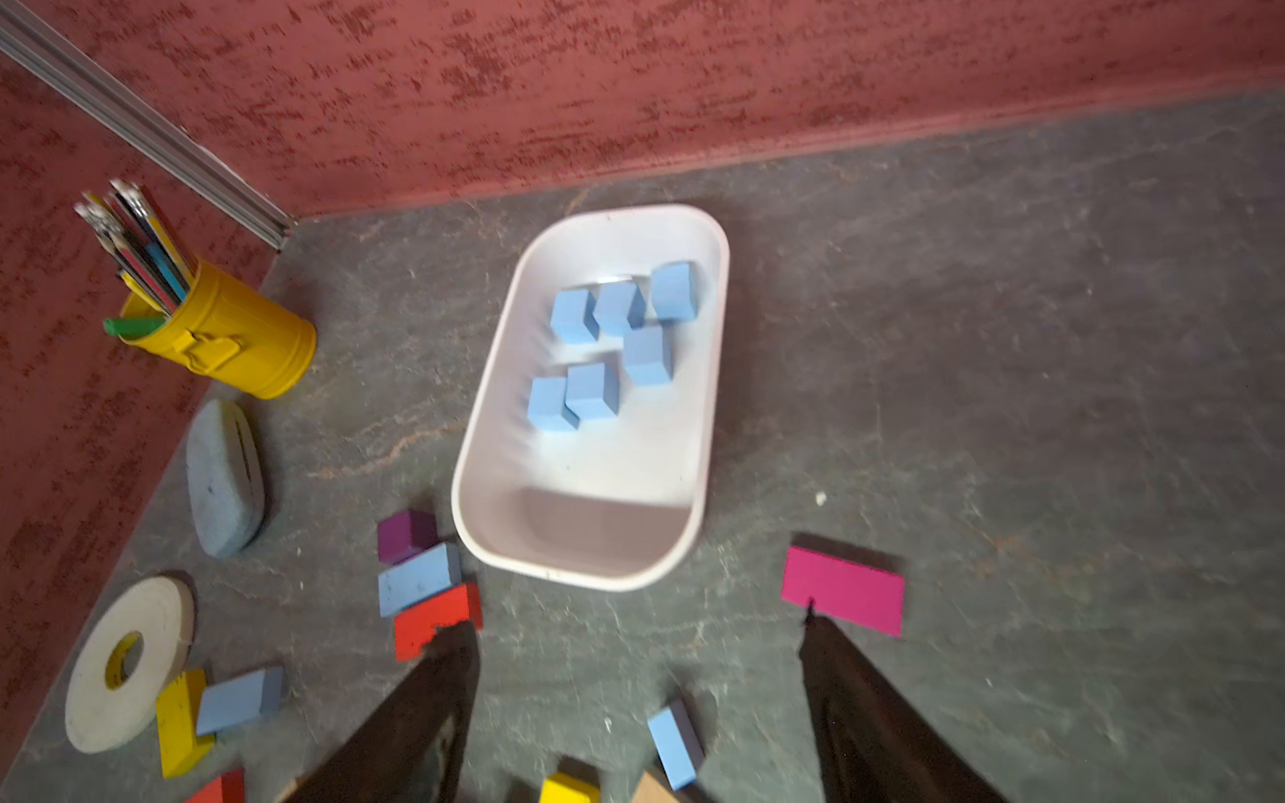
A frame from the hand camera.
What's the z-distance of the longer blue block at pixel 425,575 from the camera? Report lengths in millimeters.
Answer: 329 millimeters.
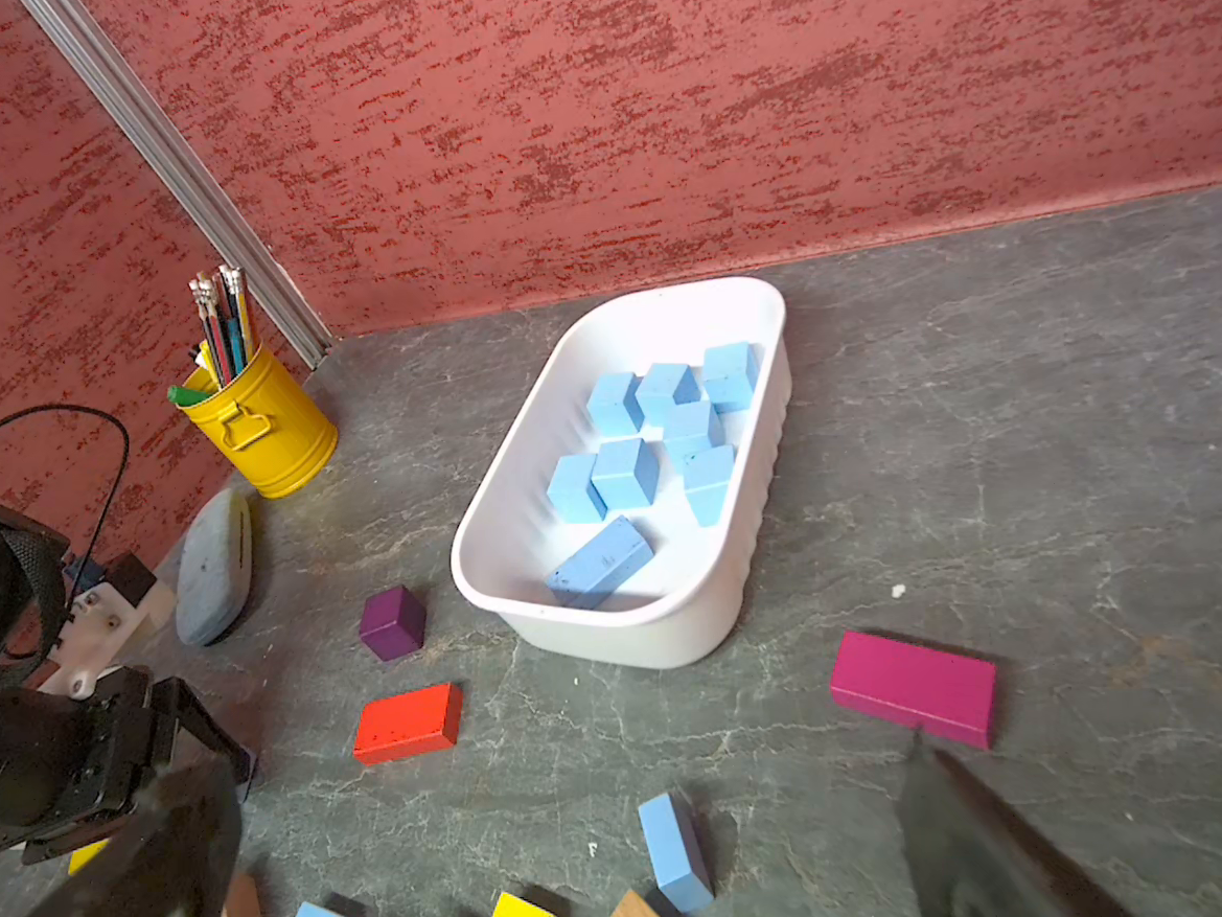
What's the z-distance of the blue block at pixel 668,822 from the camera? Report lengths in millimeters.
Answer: 285 millimeters.
